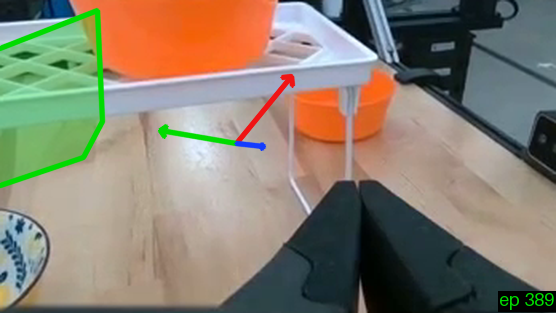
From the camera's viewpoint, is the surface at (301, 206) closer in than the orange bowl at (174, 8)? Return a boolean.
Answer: False
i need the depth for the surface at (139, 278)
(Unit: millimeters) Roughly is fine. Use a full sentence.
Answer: The depth of the surface at (139, 278) is 349mm.
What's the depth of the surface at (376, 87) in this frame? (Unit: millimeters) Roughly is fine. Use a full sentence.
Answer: From the lens, the surface at (376, 87) is about 532mm away.
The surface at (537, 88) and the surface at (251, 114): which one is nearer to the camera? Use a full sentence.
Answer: Of the two, the surface at (537, 88) and the surface at (251, 114), the one nearest the camera is the surface at (251, 114).
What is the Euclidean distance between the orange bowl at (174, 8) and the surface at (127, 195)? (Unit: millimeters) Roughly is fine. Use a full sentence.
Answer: distance from the orange bowl at (174, 8) to the surface at (127, 195) is roughly 235mm
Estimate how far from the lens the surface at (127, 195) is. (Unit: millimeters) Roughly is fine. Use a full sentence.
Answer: The estimated depth of the surface at (127, 195) from the camera is 436mm.
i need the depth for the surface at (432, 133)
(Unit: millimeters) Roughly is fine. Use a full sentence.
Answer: The z-distance from the camera to the surface at (432, 133) is 522mm.
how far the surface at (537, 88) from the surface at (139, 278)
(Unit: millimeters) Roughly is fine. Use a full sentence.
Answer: The surface at (139, 278) lies at a distance from the surface at (537, 88) of about 2368mm.
